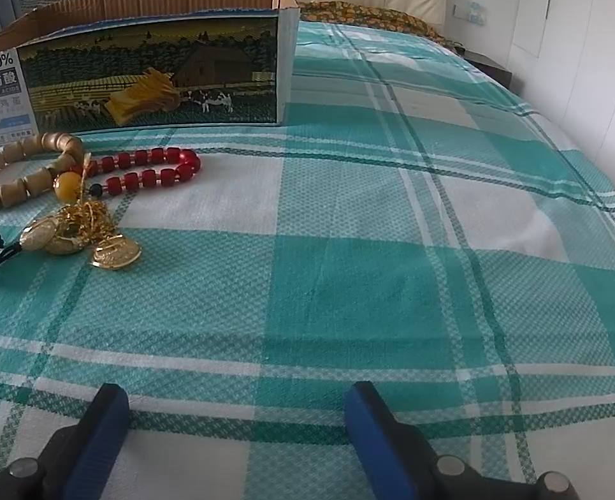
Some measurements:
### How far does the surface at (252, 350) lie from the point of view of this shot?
~0.132m

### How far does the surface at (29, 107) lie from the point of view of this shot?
~0.225m

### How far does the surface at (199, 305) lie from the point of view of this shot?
~0.144m

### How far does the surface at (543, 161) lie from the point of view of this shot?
~0.300m

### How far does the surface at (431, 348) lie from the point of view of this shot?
~0.141m

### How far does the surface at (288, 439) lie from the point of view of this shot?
~0.109m

